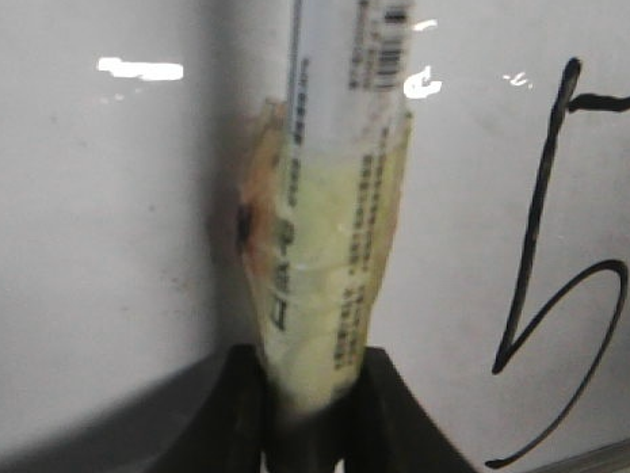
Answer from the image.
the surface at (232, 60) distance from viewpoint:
10.0 cm.
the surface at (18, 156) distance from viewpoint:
9.2 cm.
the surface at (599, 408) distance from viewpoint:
19.1 cm.
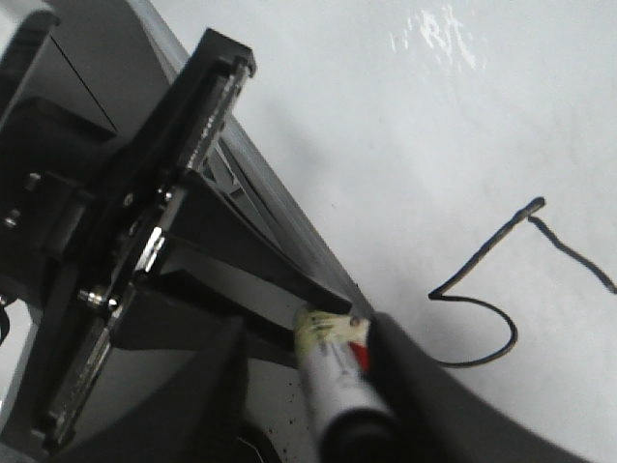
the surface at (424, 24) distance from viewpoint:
23.9 cm.
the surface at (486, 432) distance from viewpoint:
6.8 cm.
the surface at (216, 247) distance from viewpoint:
16.6 cm.
